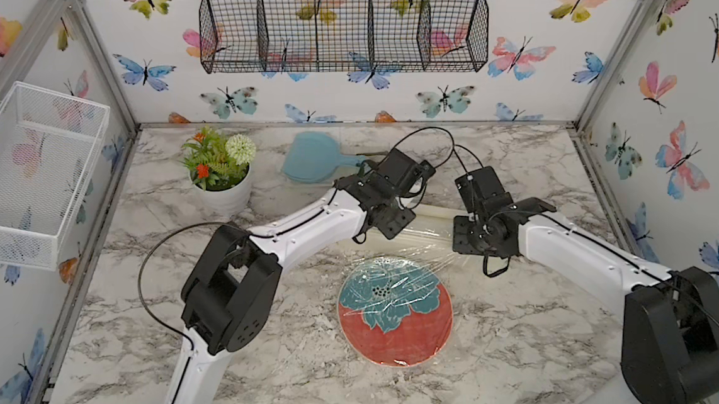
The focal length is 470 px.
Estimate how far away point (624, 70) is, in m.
1.10
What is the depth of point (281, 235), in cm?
56.9
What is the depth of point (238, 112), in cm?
125.1
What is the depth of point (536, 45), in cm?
110.0
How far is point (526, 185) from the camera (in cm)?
111.7
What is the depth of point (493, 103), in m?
1.24
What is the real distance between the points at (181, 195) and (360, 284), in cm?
46.9
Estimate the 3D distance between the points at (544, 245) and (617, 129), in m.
0.70
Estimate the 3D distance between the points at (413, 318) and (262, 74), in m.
0.66
